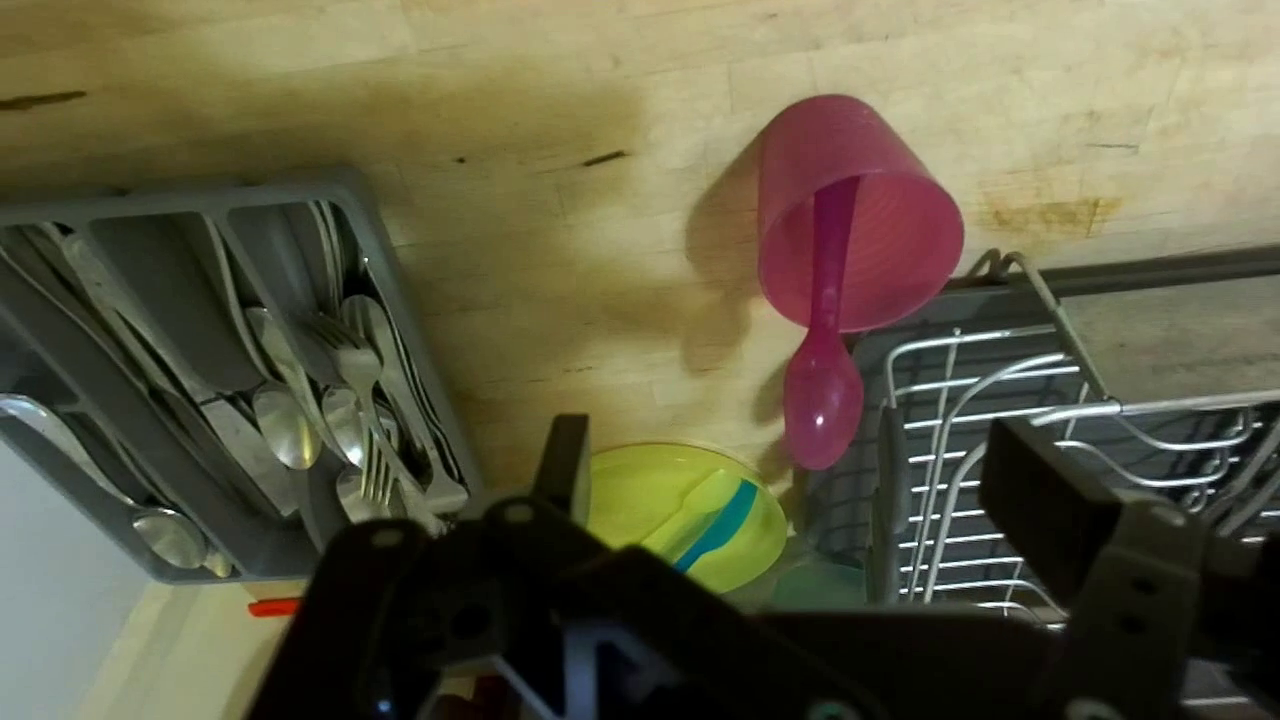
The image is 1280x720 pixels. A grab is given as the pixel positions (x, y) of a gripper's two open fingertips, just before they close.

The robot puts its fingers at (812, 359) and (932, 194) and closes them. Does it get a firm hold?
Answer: No

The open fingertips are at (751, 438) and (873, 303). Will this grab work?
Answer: Yes

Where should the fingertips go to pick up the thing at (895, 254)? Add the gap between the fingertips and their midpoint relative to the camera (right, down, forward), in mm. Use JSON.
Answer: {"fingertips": [[740, 277], [965, 252]], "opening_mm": 85, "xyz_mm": [80, -38, 282]}

